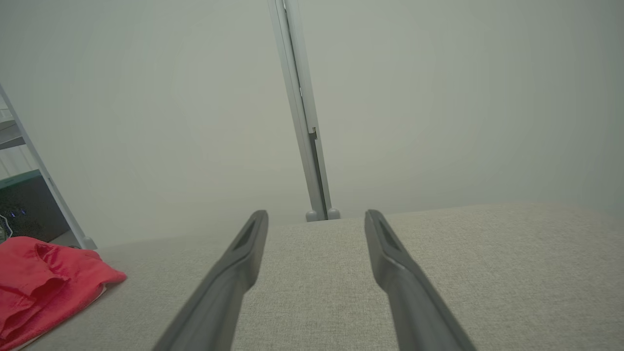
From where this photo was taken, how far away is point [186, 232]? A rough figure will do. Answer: 88 centimeters or so.
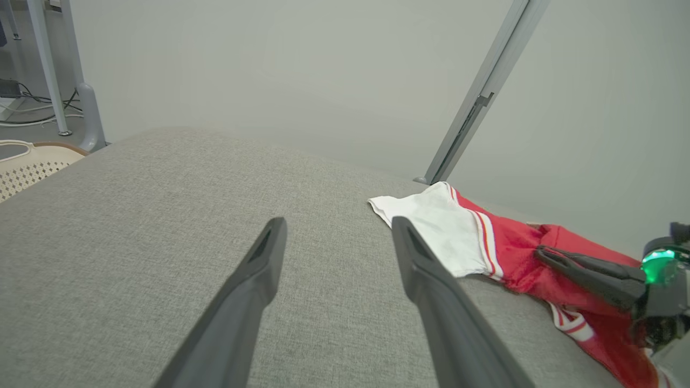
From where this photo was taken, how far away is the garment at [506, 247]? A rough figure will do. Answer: 26 centimeters or so.
